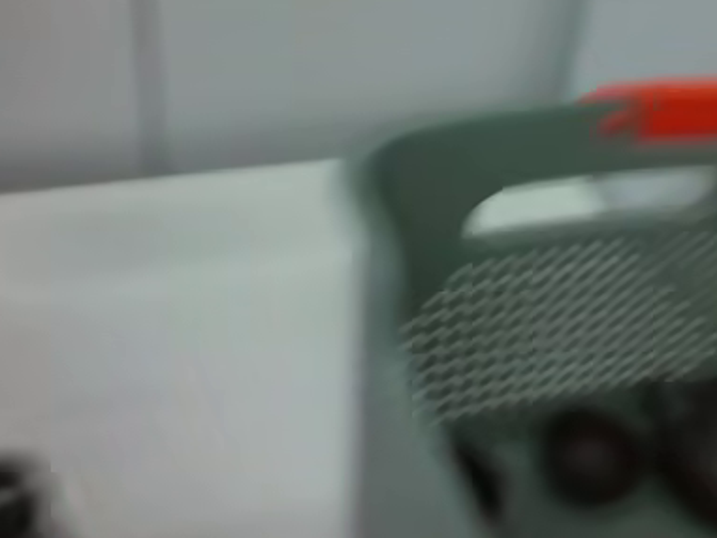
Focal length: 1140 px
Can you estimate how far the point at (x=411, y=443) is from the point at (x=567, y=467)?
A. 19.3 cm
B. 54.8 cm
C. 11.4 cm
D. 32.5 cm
A
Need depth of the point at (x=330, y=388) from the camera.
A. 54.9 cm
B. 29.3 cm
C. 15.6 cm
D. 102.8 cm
A
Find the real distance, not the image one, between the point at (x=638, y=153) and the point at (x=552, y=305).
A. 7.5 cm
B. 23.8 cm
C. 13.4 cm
A
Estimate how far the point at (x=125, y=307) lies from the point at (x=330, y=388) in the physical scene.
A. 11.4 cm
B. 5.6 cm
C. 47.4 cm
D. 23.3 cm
A
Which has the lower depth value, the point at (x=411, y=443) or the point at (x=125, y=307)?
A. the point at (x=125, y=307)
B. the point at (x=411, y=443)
B
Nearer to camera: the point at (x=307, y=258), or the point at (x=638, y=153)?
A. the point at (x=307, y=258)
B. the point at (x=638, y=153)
B
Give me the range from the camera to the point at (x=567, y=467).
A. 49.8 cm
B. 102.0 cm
A
